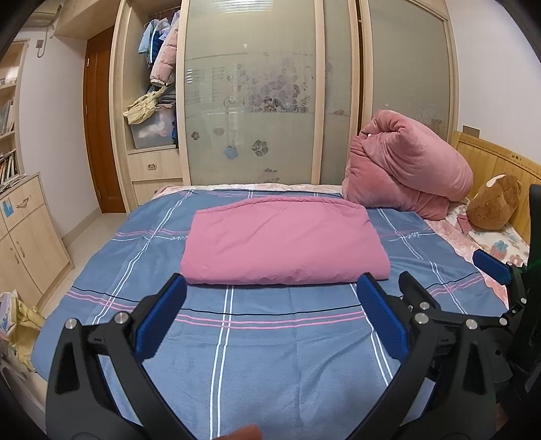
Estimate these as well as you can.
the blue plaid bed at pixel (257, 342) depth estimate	0.348 metres
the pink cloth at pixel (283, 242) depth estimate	0.522 metres
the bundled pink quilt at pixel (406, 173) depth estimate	0.716 metres
